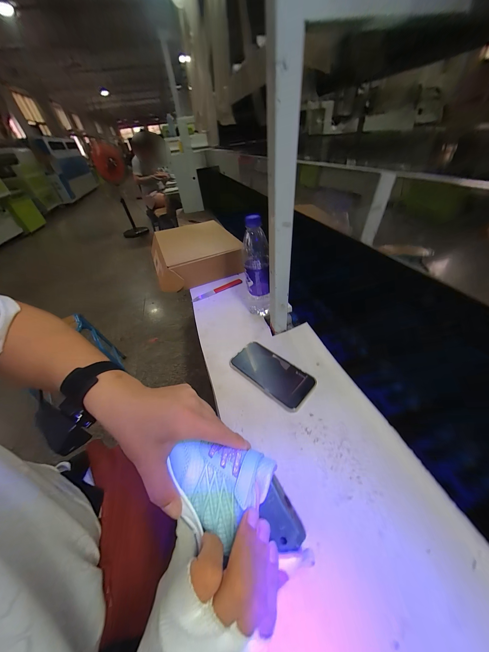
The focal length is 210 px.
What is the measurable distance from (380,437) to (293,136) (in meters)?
0.430

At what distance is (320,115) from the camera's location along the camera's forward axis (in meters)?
1.247

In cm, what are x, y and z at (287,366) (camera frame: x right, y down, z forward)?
(8.5, 8.1, 40.9)

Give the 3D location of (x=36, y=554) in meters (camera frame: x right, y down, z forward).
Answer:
(-0.213, 0.234, 0.212)

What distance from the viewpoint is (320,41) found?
0.244 meters

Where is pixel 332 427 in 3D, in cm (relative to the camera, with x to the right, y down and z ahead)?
(14.0, 16.0, 32.8)

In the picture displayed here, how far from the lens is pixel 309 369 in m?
0.407

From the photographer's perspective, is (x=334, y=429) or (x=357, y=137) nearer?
(x=334, y=429)

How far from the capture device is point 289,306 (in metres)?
0.548

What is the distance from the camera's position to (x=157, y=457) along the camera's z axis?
0.217 metres

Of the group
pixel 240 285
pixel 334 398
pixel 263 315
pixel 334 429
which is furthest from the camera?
pixel 240 285

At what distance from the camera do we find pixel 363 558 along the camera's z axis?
9.03 inches

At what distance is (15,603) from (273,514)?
218 millimetres

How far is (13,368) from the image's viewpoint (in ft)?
0.860

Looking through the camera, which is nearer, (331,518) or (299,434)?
(331,518)

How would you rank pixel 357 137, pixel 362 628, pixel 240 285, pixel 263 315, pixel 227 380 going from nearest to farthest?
1. pixel 362 628
2. pixel 227 380
3. pixel 263 315
4. pixel 240 285
5. pixel 357 137

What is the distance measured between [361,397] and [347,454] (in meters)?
0.101

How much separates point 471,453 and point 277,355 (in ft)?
1.180

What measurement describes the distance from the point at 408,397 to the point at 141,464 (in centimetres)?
49.3

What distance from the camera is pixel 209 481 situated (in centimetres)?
22.4

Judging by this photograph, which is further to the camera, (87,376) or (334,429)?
(334,429)

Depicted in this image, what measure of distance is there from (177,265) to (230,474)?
556 millimetres

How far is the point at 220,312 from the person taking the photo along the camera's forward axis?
22.66 inches
